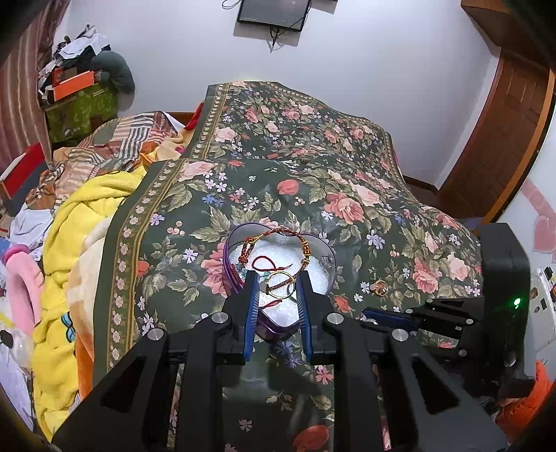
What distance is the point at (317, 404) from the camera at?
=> 115 mm
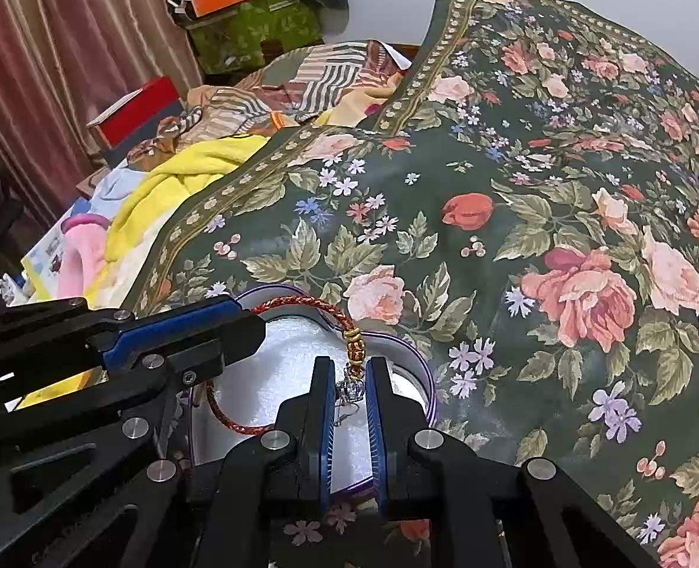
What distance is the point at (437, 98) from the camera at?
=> 389 mm
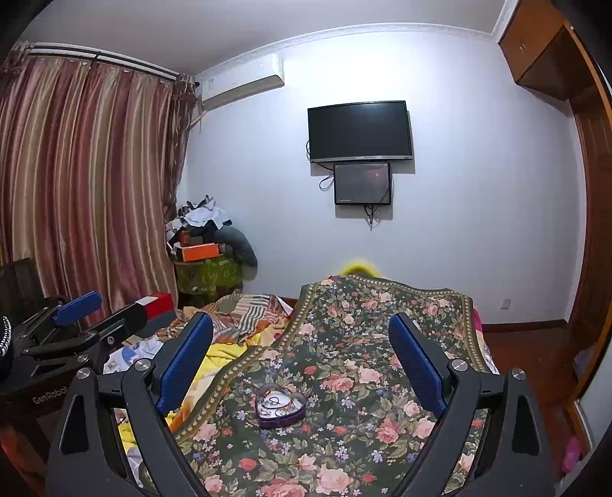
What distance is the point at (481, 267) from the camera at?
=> 1344 mm
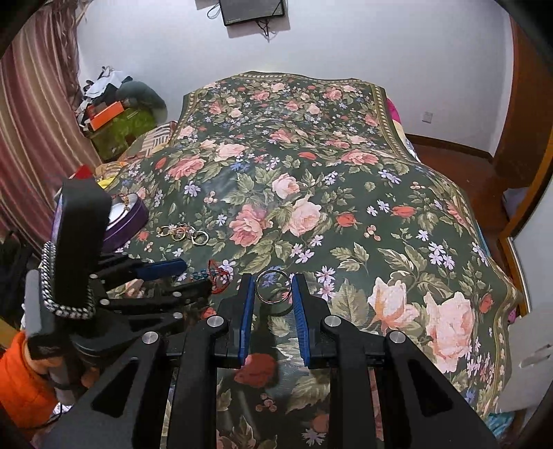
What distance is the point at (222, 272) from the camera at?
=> 213 mm
